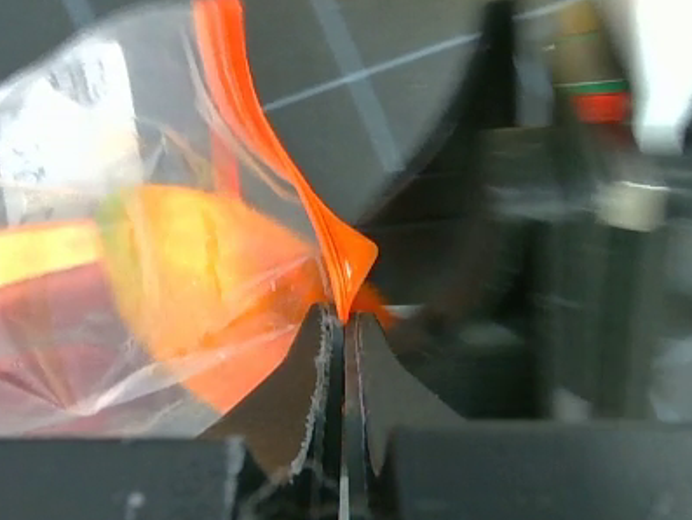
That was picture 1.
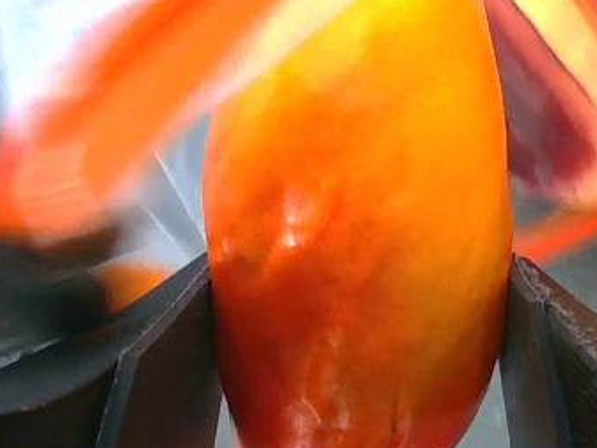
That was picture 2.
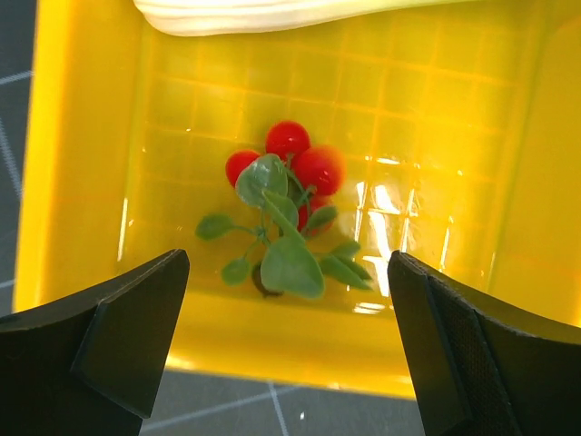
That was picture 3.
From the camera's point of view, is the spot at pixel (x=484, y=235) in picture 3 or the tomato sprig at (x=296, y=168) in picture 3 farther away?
the spot at pixel (x=484, y=235) in picture 3
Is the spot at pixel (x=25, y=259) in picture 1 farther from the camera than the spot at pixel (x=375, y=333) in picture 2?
yes
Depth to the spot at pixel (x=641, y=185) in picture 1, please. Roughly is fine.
roughly 4 inches
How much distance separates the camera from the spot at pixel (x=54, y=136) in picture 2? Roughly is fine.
roughly 3 inches
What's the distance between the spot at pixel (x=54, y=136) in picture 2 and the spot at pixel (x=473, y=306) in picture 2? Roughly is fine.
roughly 3 inches
